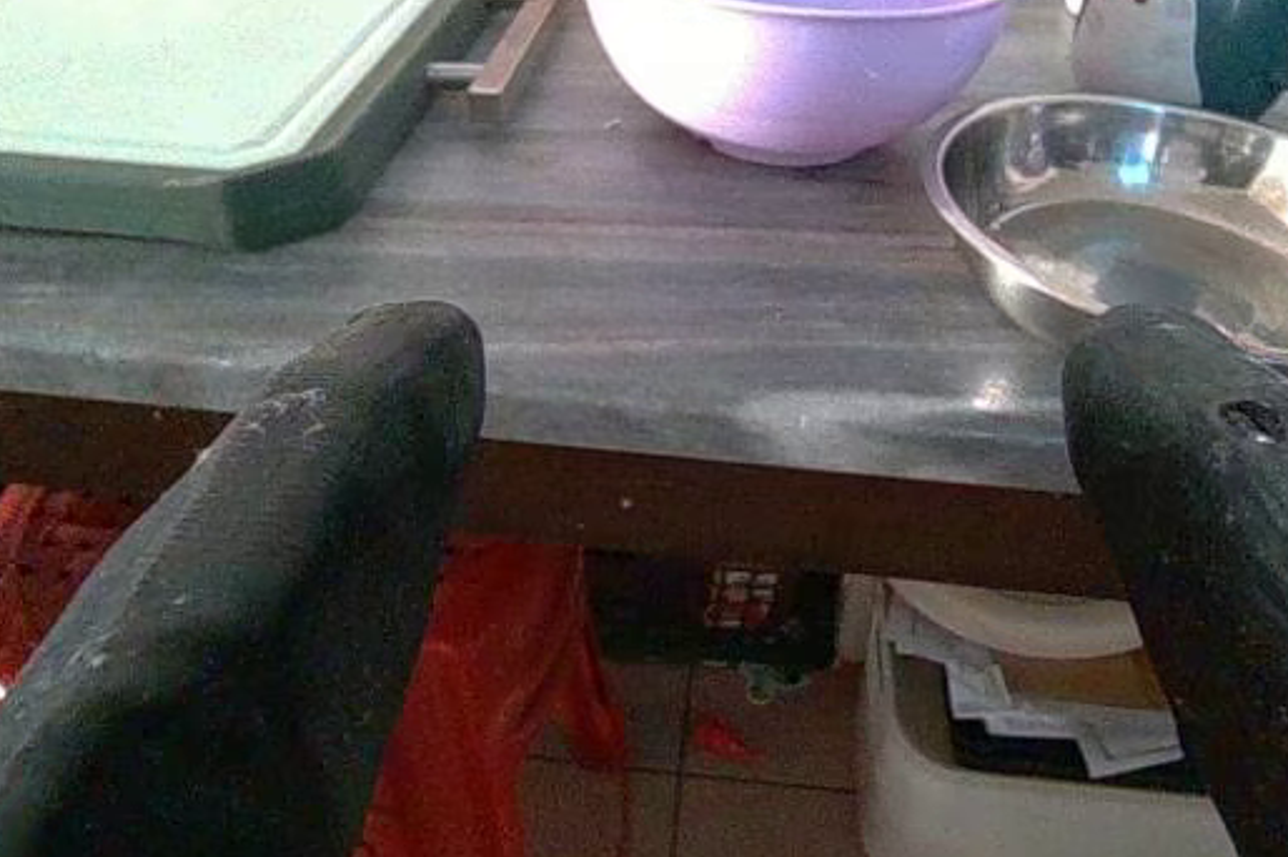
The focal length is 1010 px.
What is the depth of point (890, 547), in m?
0.25
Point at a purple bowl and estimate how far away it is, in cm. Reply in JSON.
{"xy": [790, 16], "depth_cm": 26.4}
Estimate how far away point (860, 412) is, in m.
0.23
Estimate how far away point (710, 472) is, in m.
0.24
